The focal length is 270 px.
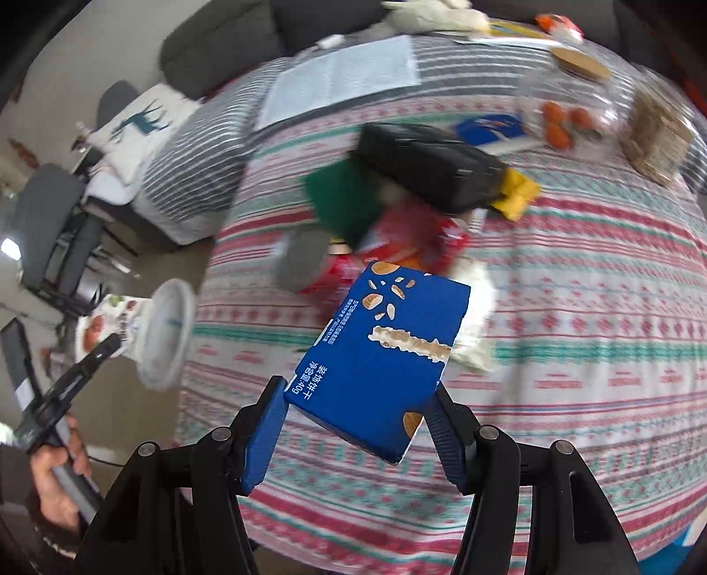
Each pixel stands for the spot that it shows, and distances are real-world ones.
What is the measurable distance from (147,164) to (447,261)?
3.005 ft

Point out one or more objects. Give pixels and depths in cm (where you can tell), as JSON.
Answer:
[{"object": "white sheet", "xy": [345, 74]}, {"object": "counter", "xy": [574, 309], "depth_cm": 17.2}, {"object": "blue box", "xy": [379, 354], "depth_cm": 11.4}]

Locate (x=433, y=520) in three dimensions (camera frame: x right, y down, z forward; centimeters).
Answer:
(5.8, 15.4, 15.2)

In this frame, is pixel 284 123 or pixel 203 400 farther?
pixel 284 123

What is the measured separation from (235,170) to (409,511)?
0.659m

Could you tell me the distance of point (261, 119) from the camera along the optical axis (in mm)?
397

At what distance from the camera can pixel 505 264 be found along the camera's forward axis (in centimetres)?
21.0

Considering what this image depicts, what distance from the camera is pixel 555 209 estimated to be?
0.204 meters

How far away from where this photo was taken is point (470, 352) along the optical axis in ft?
0.586

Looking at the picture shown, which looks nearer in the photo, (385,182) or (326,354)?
(326,354)

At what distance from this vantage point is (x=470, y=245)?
0.228 meters

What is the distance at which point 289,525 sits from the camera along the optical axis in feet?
0.618

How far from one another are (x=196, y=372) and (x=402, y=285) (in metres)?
0.281

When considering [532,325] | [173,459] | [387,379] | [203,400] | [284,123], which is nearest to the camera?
[173,459]

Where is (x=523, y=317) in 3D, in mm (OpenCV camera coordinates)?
(135, 5, 189)

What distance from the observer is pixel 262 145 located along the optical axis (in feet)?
1.346

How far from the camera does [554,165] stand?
21.8 cm

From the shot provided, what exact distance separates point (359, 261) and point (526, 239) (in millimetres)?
156
